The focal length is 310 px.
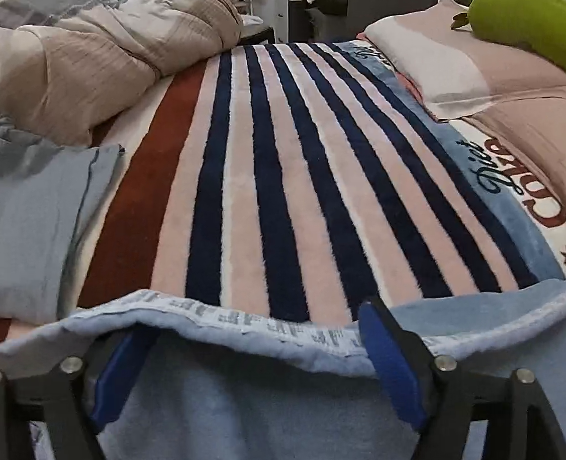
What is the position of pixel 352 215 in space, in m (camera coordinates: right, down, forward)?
(0.076, -0.015, 0.332)

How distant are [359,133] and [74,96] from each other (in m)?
0.454

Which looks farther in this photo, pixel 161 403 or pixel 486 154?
pixel 486 154

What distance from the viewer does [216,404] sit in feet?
0.596

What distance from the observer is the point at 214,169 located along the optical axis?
0.386 metres

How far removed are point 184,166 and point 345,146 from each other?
230 mm

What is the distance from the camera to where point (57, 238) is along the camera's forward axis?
25.7cm

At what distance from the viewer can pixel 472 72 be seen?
1.595ft

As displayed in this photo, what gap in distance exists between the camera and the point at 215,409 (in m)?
0.179

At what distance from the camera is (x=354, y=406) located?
182mm

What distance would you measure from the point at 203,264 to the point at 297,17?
2.182m

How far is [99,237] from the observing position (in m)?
0.295

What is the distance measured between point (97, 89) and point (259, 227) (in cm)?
36.3

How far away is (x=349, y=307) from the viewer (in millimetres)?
251

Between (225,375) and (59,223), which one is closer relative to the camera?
(225,375)

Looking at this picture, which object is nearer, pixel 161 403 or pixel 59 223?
pixel 161 403

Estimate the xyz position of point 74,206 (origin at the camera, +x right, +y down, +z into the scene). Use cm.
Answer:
(-24.0, -2.5, 29.6)

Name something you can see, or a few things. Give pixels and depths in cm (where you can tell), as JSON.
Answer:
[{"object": "bunched duvet", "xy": [75, 71], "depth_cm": 34.7}, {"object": "folded grey-blue garment", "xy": [25, 226], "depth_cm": 25.7}, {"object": "striped bed blanket", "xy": [261, 181], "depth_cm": 37.1}, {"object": "green plush toy", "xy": [538, 25]}]
